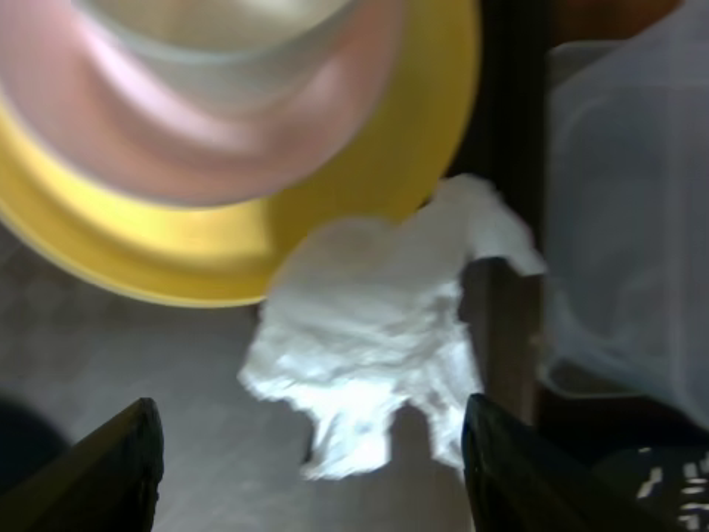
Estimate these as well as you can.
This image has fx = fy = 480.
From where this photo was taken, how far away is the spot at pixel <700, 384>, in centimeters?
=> Somewhere near 20.9 cm.
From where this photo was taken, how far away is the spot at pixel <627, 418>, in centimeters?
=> Somewhere near 21.2 cm.
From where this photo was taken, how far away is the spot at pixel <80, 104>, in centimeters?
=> Somewhere near 14.0 cm.
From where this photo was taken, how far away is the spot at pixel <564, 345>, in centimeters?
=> Somewhere near 19.8 cm.
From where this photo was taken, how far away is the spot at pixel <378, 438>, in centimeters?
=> Somewhere near 17.9 cm.
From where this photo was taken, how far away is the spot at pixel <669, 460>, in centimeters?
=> Somewhere near 21.7 cm.
